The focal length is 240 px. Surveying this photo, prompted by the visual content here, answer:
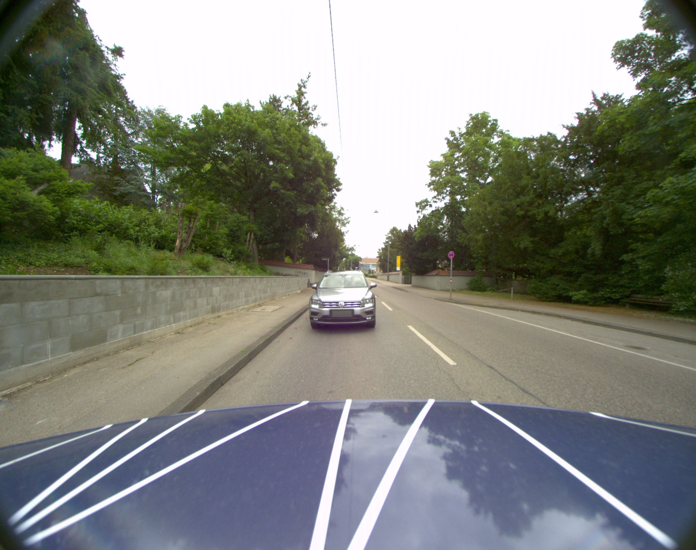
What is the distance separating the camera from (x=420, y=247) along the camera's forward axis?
25.8 m

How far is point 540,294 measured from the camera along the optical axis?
567 inches

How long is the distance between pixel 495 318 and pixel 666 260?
8.21 m

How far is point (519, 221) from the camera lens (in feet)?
50.4

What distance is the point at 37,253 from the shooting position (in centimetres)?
521

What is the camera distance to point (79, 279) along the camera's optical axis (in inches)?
198

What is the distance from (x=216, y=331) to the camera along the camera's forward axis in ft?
20.3

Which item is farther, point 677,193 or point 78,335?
point 677,193

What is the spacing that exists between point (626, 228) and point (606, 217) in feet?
3.28

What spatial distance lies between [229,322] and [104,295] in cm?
349

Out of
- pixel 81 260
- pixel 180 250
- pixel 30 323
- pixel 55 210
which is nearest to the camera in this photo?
pixel 30 323

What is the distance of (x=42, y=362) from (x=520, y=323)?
11.4m

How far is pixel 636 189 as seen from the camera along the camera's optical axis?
967 centimetres

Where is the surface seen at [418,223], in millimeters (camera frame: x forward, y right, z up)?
(24677, 6944, 5517)

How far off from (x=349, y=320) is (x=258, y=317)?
376 centimetres

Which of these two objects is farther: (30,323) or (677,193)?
(677,193)

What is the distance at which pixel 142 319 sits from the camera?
4.59m

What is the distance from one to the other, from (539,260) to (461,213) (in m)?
10.2

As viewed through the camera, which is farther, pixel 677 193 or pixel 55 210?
pixel 677 193

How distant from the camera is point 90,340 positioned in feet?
12.1

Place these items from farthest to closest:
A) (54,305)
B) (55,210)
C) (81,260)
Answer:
(81,260) > (55,210) > (54,305)

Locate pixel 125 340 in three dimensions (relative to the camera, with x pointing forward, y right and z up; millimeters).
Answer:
(4246, -3889, -1085)

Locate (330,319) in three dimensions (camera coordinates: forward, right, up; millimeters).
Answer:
(6086, -469, -1031)
